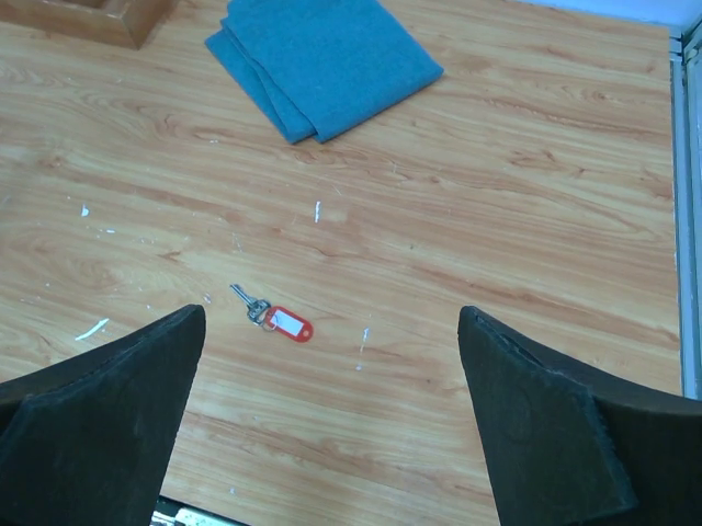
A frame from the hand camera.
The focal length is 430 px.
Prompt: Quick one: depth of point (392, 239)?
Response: 44.7 centimetres.

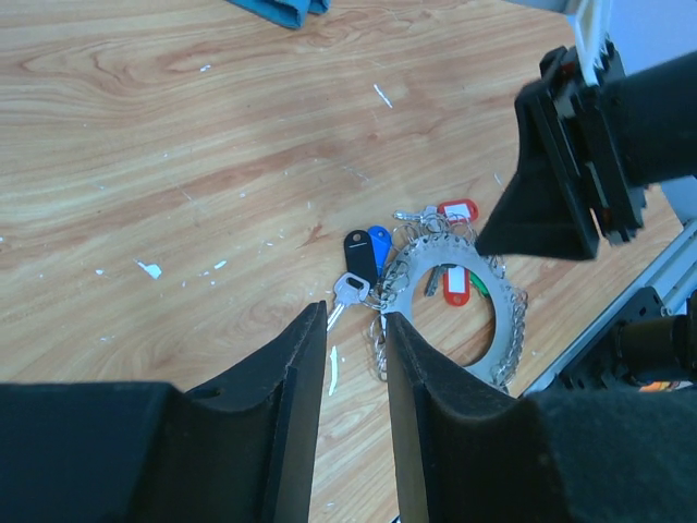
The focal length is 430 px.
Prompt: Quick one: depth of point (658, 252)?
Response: 53.5 centimetres.

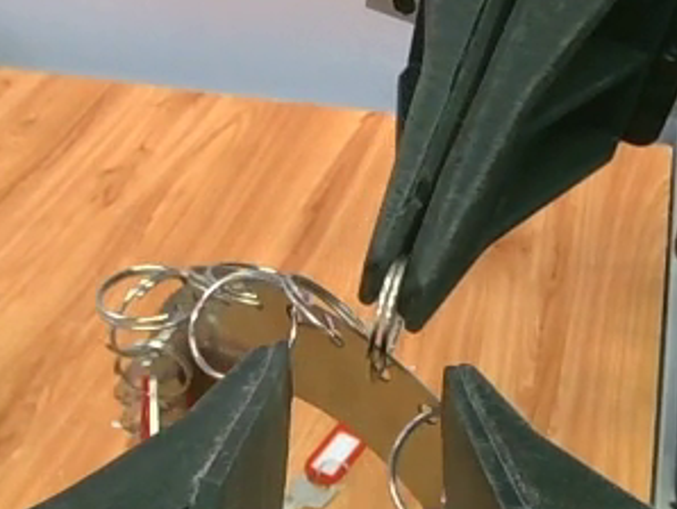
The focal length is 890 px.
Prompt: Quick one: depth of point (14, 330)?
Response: 59.2 centimetres.

